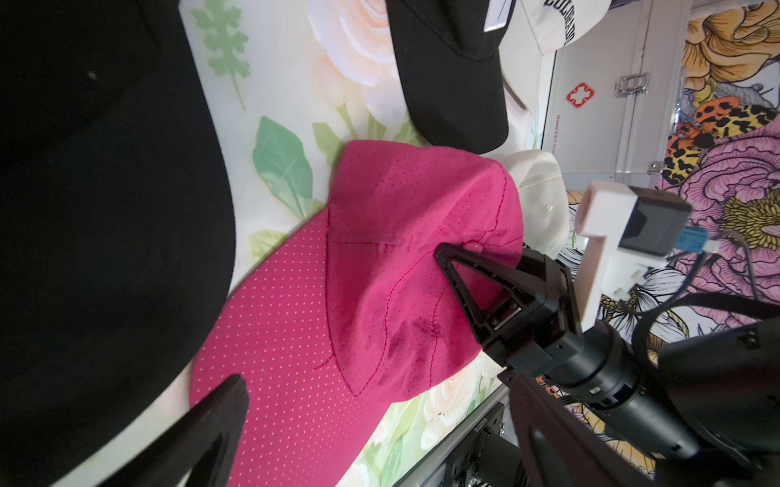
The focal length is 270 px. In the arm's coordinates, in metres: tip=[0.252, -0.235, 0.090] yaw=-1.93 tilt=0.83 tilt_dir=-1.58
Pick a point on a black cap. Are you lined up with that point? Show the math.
Black cap: pixel (445, 48)
Where the gripper would land if lowered vertically: (274, 308)
Error right in the image ≈ 0.144 m
Error up in the image ≈ 0.158 m
Image right, in the arm's axes = (cos(yaw), sin(yaw)) = (cos(-1.93), sin(-1.93)) = (-0.352, -0.936)
Image up, in the arm's axes = (-sin(yaw), cos(yaw)) = (0.936, -0.352)
Move = error right · image right + error up · image up = 0.144 · (-0.352, -0.936) + 0.158 · (0.936, -0.352) = (0.097, -0.190) m
New position = tip + move = (0.252, -0.235) + (0.097, -0.190) = (0.349, -0.425) m
Length of the move = √(0.097² + (-0.190)²) = 0.213 m
Lined up (within 0.02 m)? 0.213 ≥ 0.02, so no
